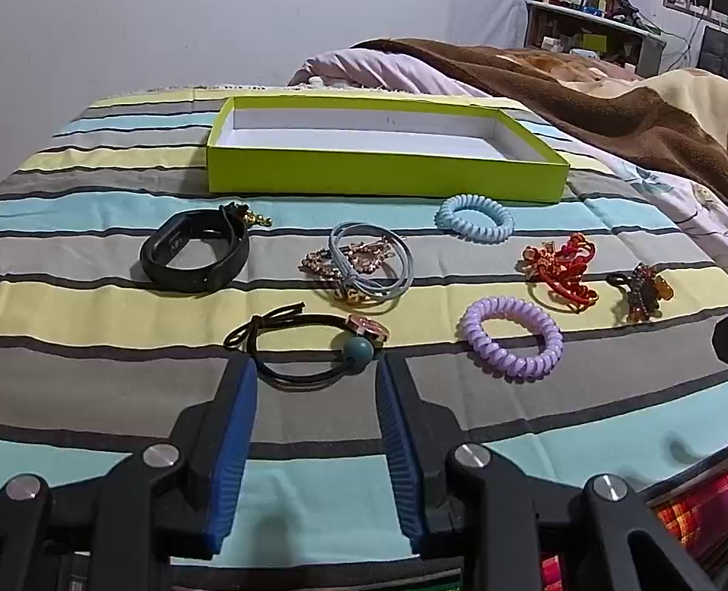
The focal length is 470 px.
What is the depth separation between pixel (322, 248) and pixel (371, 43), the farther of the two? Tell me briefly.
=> Something like 0.570 metres.
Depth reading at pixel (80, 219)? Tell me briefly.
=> The depth is 0.267 metres.
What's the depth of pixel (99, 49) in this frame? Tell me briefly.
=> That's 1.038 metres.
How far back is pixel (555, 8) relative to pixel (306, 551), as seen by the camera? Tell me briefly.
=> It's 1.877 metres farther away.
